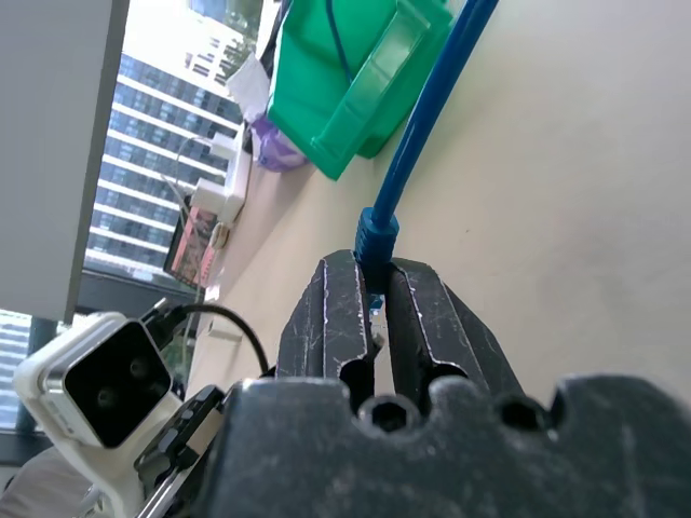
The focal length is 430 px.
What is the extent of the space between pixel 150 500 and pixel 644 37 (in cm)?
23.4

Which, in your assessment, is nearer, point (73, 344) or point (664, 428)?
point (664, 428)

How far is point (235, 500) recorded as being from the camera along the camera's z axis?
41 millimetres

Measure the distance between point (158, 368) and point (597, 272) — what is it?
16.5cm

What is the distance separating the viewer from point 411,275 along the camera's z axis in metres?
0.085

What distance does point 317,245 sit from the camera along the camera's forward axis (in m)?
0.330

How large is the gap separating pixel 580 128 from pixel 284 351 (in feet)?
0.438

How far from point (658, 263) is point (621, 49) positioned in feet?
0.256

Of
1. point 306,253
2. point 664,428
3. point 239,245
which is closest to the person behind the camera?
point 664,428

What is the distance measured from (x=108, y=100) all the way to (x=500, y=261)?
2.312ft

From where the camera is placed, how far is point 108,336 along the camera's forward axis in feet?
0.528

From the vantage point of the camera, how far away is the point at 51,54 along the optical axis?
0.618 m

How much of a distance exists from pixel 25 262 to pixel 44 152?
0.220 metres

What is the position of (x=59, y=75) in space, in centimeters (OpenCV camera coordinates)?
(-41.8, -27.5, 63.1)

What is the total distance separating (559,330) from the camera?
0.126 metres

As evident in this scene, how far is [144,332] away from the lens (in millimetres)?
174

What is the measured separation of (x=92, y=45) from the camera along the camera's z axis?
0.610m

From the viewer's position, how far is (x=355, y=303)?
0.246 ft

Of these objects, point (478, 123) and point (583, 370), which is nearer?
point (583, 370)

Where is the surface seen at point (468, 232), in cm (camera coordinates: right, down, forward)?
(5.6, -1.1, 18.2)

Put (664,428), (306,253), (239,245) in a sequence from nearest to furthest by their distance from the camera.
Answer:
(664,428), (306,253), (239,245)

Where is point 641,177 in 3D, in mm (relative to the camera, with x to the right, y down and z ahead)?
(86, -23, 118)

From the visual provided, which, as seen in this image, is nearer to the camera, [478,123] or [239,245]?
[478,123]
